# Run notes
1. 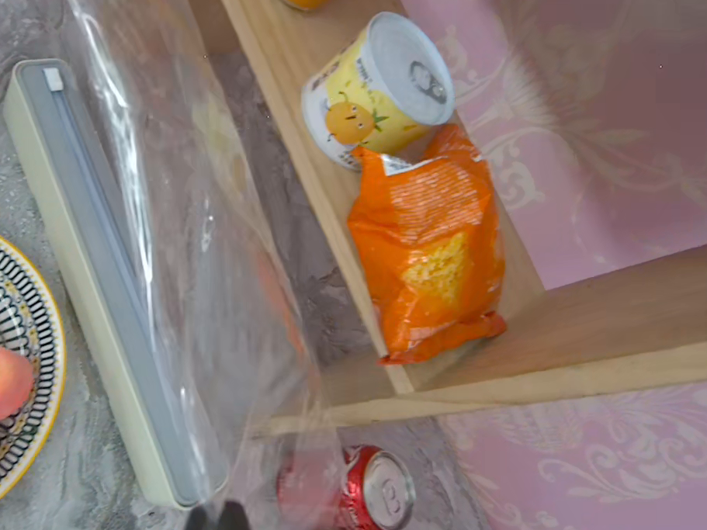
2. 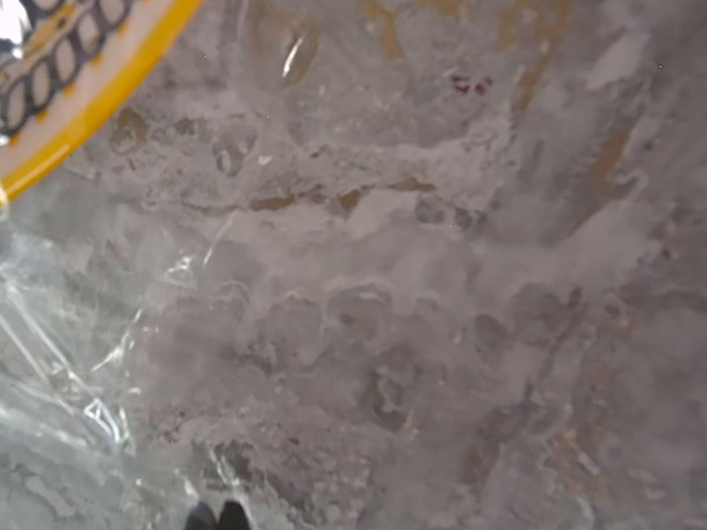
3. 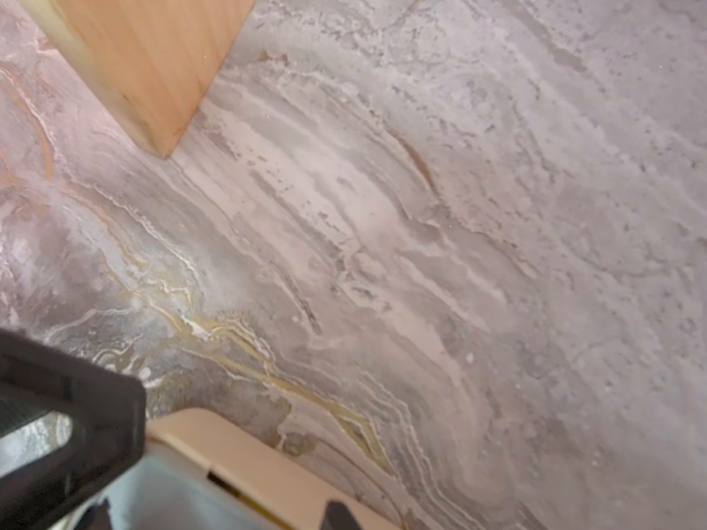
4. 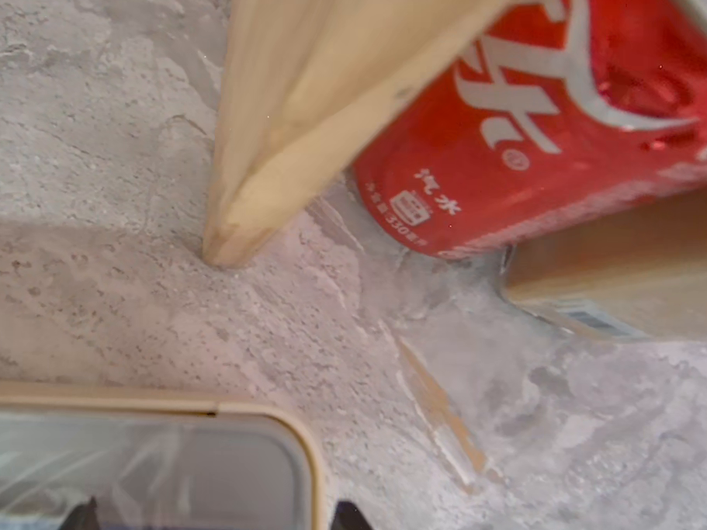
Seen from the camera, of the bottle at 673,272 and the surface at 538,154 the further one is the bottle at 673,272.
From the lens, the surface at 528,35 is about 4 in away.
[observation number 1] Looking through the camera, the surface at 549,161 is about 21 in away.
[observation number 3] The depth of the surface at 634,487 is 7 in.
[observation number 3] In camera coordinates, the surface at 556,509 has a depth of 7 in.
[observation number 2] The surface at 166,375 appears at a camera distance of 4 in.
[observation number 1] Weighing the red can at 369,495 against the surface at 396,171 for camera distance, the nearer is the surface at 396,171.
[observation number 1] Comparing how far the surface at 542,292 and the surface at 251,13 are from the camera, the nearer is the surface at 251,13.
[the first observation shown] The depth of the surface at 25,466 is 12 in.
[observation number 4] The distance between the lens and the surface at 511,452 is 8 in.
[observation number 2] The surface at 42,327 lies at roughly 4 in from the camera.
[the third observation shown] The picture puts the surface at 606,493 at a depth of 7 in.
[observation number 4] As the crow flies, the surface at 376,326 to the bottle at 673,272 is 3 in.
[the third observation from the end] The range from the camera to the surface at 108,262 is 4 in.
